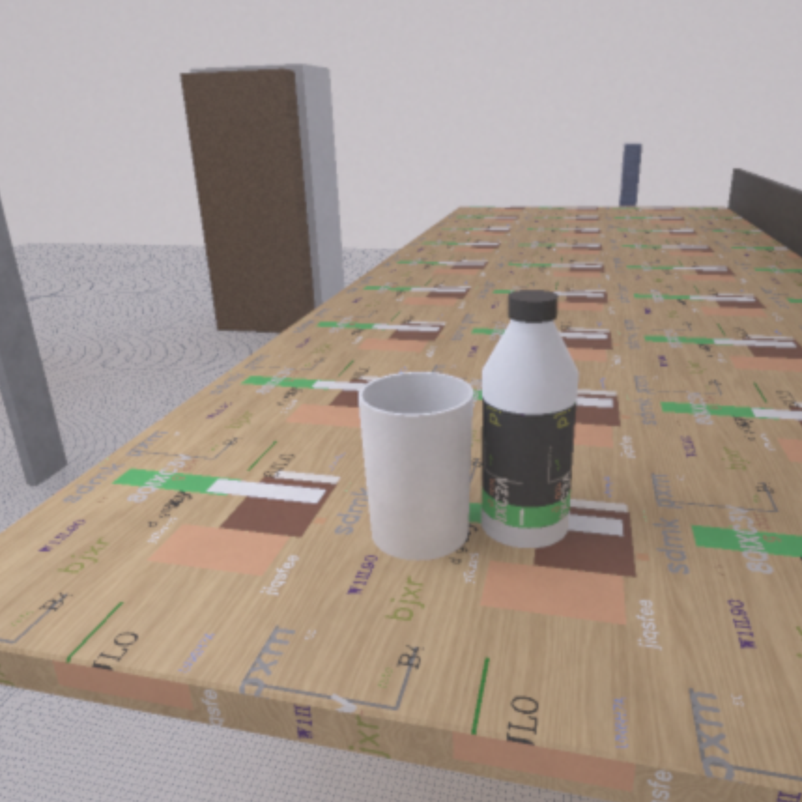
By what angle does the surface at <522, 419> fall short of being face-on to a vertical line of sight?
90°
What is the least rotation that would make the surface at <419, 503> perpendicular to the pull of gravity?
88°
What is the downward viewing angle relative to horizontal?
23°
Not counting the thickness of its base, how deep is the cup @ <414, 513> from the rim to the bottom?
9.8 cm
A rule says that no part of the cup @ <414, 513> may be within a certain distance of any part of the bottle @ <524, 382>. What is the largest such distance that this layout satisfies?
0.7 cm
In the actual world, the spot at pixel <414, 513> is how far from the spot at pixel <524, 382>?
10.5 cm
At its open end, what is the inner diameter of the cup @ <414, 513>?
6.7 cm
